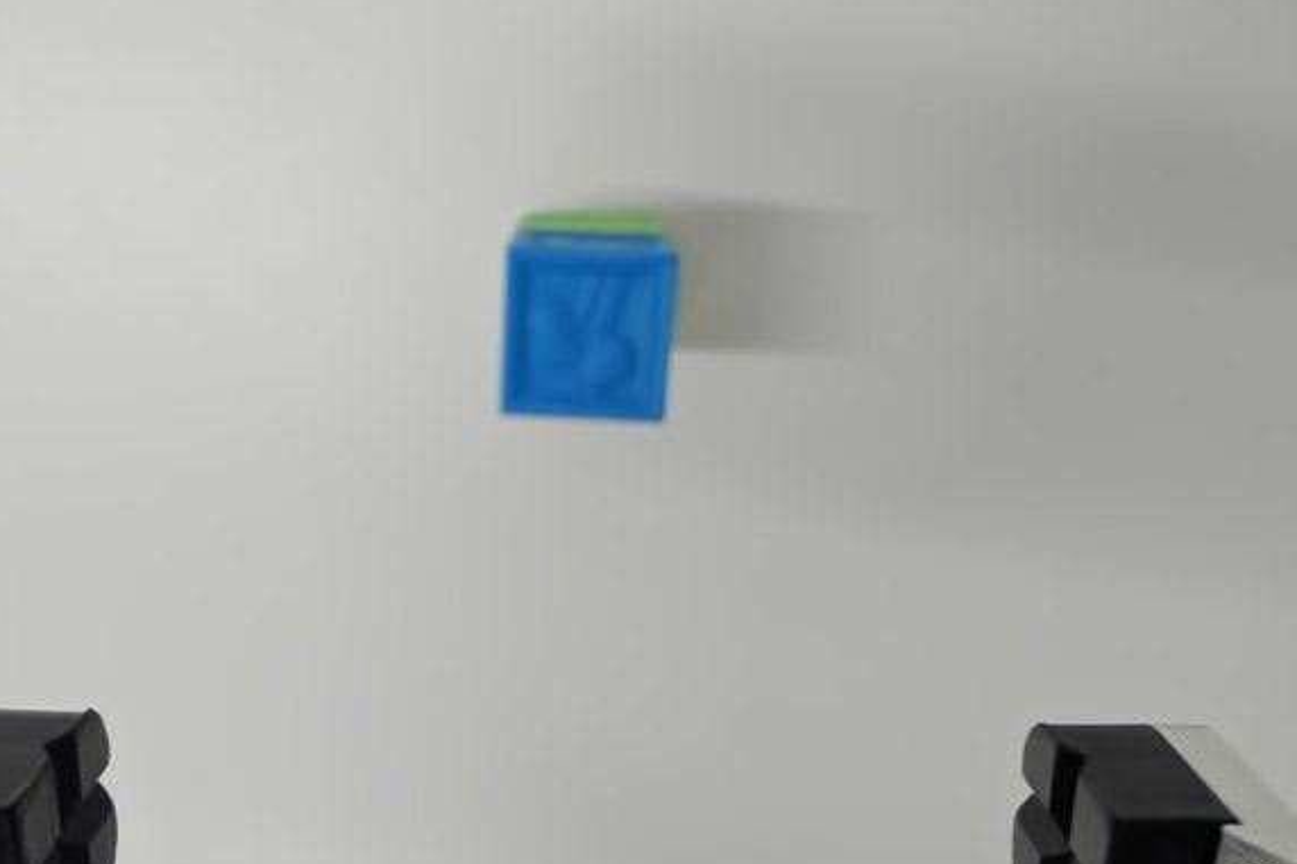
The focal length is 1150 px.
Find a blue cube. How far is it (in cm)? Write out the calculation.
Pixel: (588, 293)
Edge pixels: (506, 314), (671, 322)
Size in the image = √((671 - 506)² + (322 - 314)²) = 165 px
Actual size ≈ 5.2 cm
Distance from the camera = focal length × actual size / size in the image = 1150 × 5.2 / 165 = 36.2 cm
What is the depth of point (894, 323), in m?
0.461
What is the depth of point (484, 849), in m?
0.531
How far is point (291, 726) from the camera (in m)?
0.515
